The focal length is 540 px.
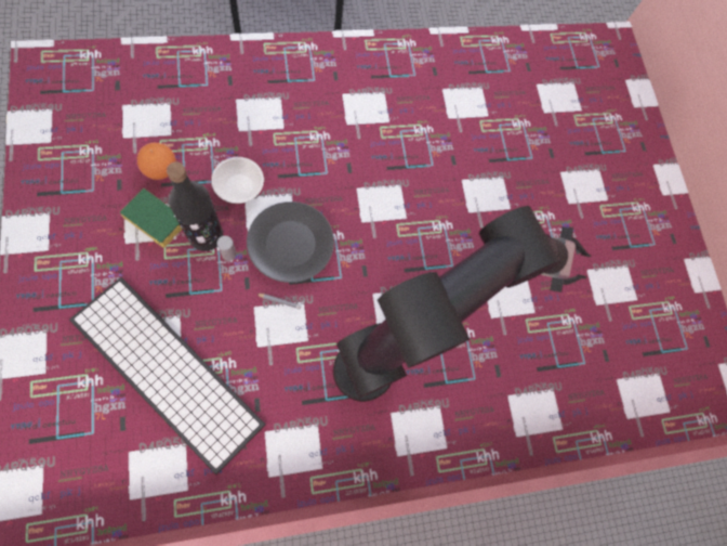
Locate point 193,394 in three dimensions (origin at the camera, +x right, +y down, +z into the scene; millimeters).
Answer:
(-339, 242, 1090)

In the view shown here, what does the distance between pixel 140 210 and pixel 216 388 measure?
41.5cm

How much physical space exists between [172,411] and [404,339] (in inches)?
22.55

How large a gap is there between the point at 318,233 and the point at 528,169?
0.553 meters

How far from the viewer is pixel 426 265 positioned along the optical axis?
1.243 m

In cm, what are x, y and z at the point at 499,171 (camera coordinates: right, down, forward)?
(33.6, -25.0, 133.8)

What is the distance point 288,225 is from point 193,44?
53.6 cm

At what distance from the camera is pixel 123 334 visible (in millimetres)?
1111

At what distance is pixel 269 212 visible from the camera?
4.018 feet

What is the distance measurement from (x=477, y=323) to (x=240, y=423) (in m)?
0.548

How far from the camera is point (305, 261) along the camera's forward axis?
1212 mm

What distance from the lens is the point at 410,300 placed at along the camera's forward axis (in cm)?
73.9

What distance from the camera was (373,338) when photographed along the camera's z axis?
2.883 ft

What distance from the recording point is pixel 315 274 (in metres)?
1.188

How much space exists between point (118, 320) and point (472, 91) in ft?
3.294

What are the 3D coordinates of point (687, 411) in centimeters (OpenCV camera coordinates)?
(72.6, 30.9, 120.3)

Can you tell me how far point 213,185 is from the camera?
1210mm

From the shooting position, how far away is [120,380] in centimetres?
110.0
